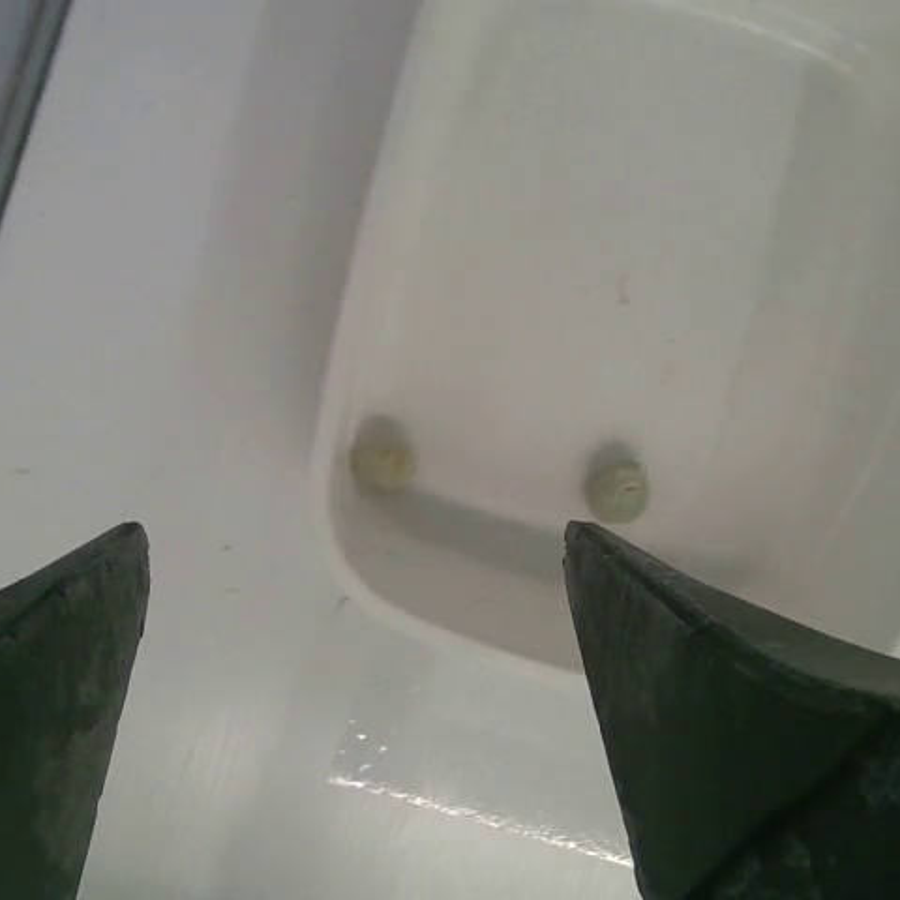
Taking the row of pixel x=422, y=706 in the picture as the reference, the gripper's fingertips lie above it.
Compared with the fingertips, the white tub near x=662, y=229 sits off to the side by 6.3 inches to the right.
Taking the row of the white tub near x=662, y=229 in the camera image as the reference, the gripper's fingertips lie below it.
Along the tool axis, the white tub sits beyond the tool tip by 9.8 inches.
